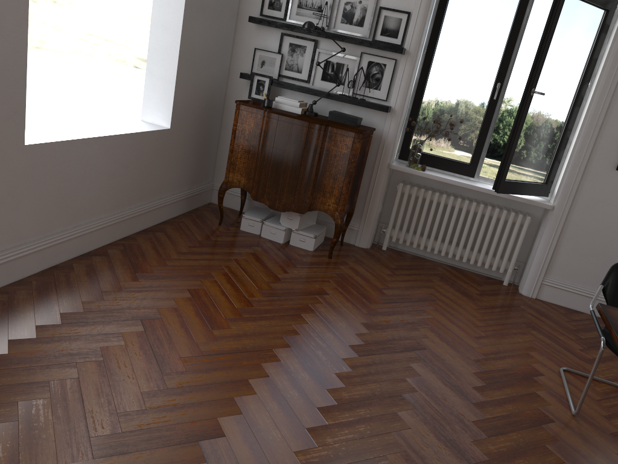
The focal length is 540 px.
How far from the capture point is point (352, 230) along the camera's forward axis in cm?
551

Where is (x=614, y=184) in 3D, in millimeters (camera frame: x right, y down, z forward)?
(2685, -519, 4700)

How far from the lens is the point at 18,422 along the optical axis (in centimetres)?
231

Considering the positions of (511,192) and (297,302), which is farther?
(511,192)

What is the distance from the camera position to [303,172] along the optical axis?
4782mm

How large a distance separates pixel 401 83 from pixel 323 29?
869mm

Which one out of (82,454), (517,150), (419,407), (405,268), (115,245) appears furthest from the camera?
(405,268)

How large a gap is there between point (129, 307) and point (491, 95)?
148 inches

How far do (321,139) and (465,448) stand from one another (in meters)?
2.82

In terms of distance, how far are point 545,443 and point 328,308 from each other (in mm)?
1675

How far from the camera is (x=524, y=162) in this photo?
4.78 meters

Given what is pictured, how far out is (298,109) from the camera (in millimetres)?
4894

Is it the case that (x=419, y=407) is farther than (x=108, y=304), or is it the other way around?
(x=108, y=304)

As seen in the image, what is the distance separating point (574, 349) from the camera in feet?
13.8

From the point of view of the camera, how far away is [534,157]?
4.83 m

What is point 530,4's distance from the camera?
4769mm

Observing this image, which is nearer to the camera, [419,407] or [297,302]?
[419,407]

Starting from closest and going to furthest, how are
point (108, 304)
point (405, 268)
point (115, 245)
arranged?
point (108, 304) → point (115, 245) → point (405, 268)

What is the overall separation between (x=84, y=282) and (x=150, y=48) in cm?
216

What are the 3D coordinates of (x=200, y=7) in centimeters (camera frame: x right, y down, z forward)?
(-94, -203, 461)

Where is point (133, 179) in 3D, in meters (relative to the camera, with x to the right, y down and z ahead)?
(-1.44, -0.52, 4.40)

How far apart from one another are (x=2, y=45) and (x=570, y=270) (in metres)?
4.78

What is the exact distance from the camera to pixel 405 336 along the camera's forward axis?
383 centimetres
